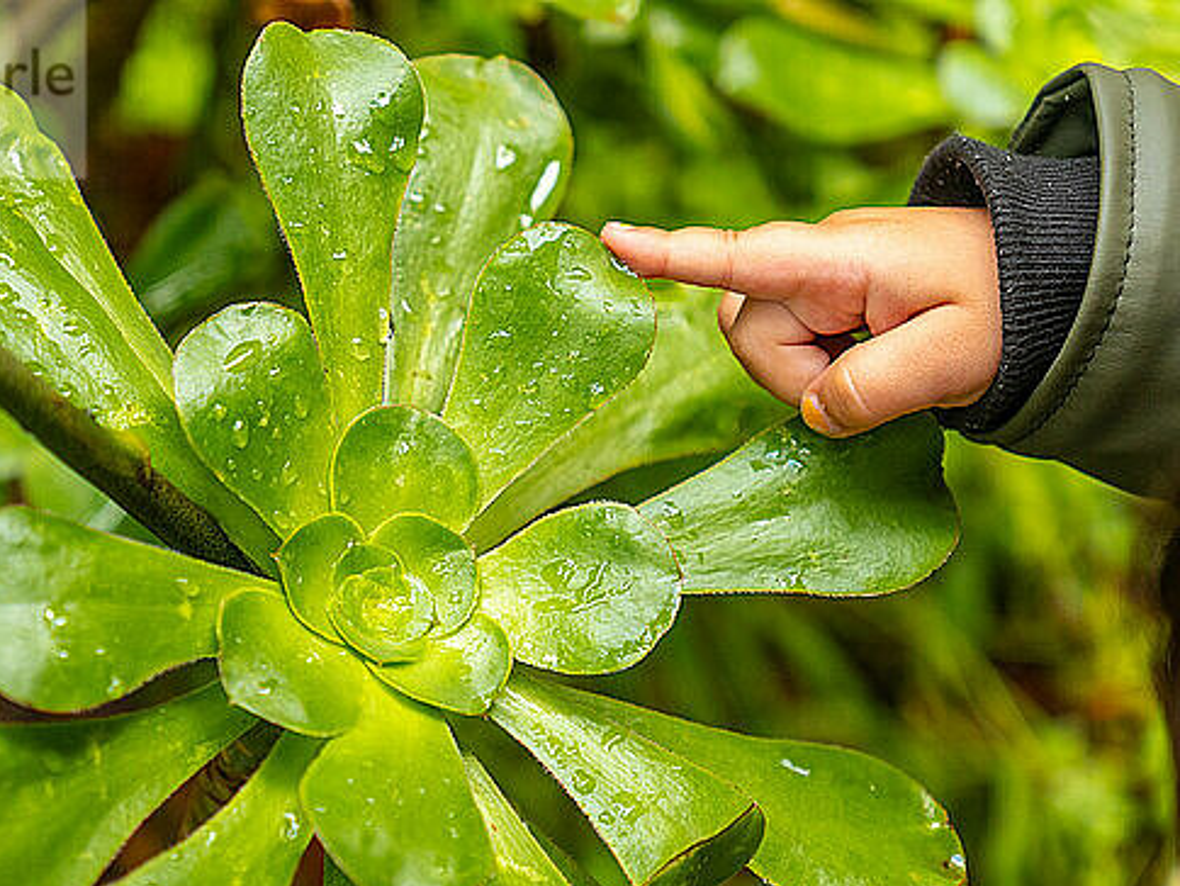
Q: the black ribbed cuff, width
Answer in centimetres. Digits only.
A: 5.7
